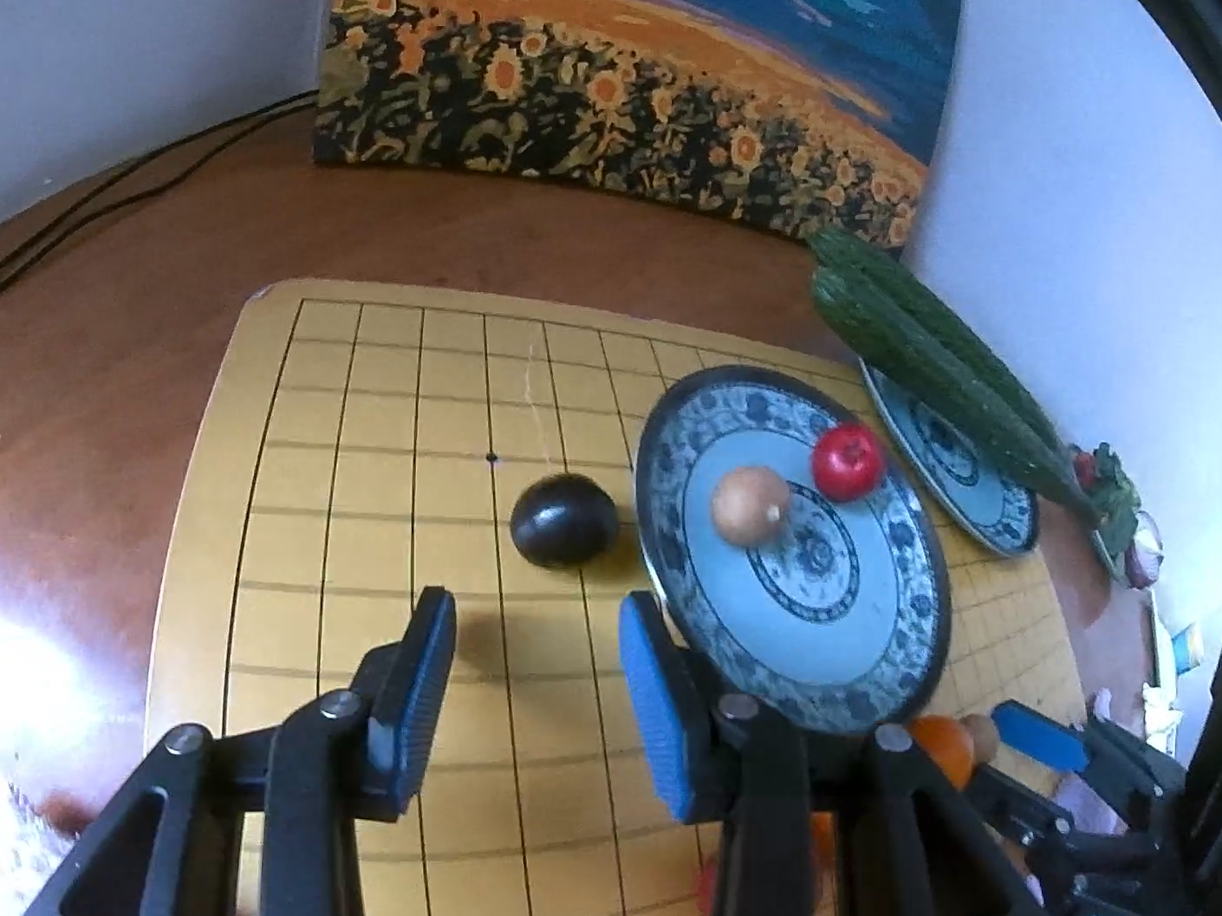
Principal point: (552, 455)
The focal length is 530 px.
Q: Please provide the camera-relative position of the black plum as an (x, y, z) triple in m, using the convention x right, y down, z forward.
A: (0.008, 0.014, 0.136)
